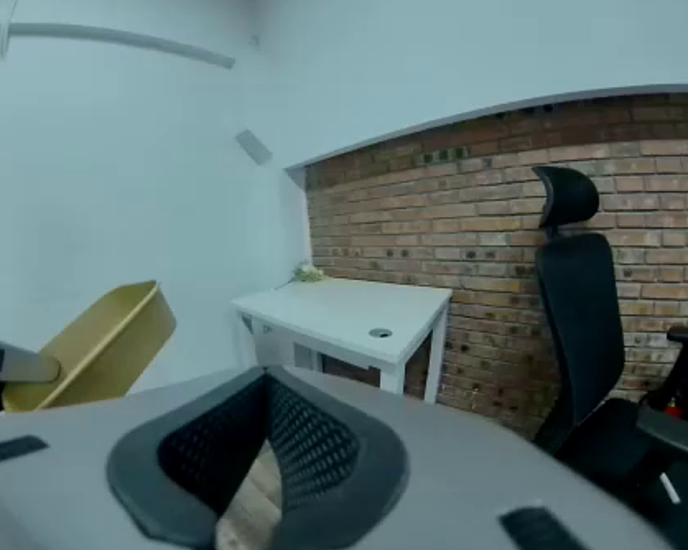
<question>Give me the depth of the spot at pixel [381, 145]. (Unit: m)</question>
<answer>1.145</answer>
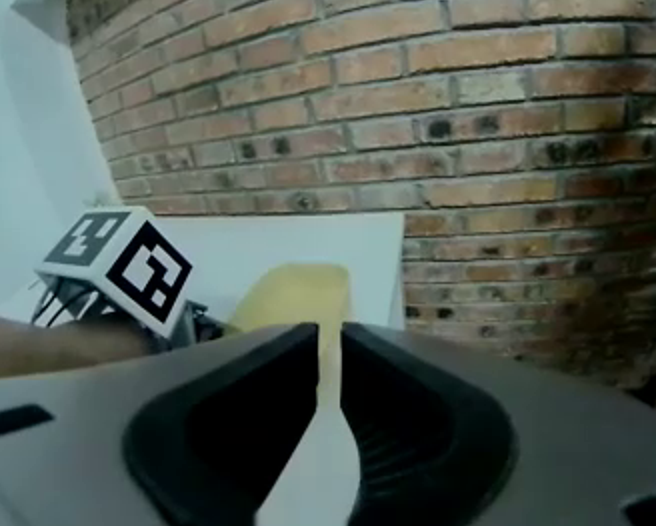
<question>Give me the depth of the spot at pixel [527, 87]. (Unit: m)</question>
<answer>0.359</answer>
